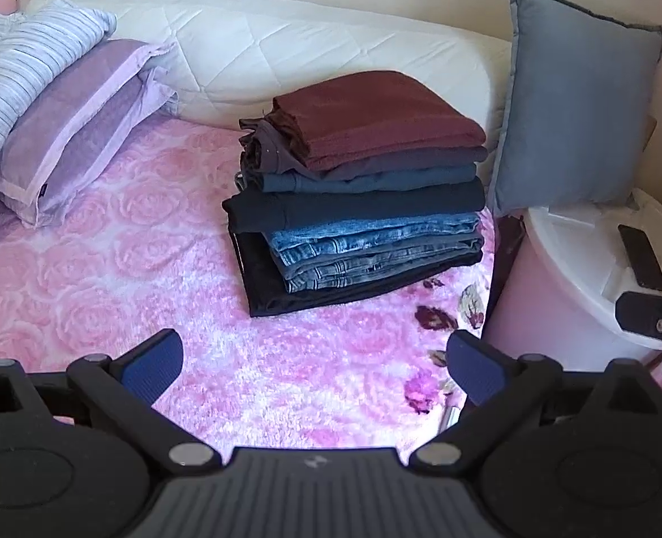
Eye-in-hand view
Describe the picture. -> A two-fingered gripper faces a stack of folded clothes on a pink rose-patterned blanket, with pillows on both sides and a pink bin with a white lid at the right.
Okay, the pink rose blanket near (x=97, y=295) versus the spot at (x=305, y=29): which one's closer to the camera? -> the pink rose blanket near (x=97, y=295)
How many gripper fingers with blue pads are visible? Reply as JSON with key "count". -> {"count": 2}
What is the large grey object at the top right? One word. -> Cushion
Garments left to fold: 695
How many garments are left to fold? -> 695 garments
